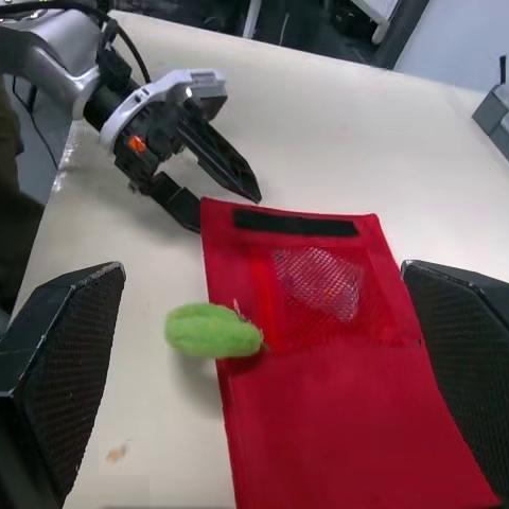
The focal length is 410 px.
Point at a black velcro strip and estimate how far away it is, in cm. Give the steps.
Position in the image: (246, 220)
Edges: (234, 218), (357, 231)
Span in the image = sqrt((357 - 234)**2 + (231 - 218)**2) = 124 px
Actual span ~ 12.3 cm
Distance from the camera = focal length * actual span / span in the image = 410 * 12.3 / 124 = 40.7 cm
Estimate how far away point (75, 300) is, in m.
0.074
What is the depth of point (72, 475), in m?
0.069
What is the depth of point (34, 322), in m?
0.067
